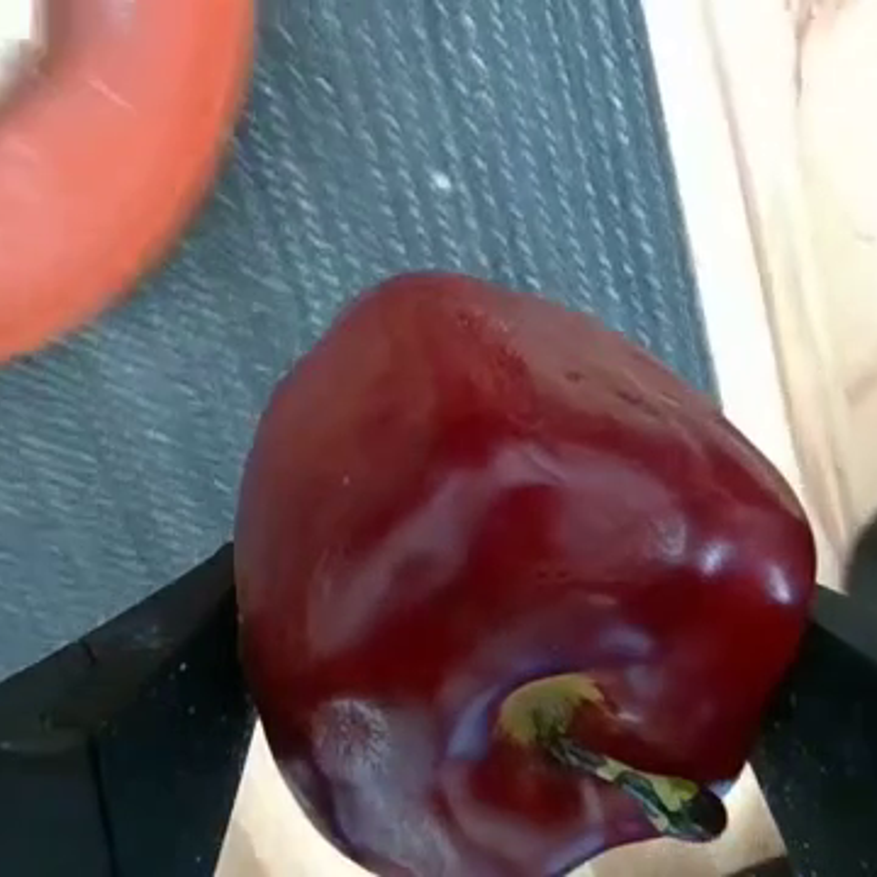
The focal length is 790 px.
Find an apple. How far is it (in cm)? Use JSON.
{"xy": [520, 585], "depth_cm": 7.1}
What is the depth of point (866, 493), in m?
0.26
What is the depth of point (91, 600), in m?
0.24
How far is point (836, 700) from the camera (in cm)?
7.8
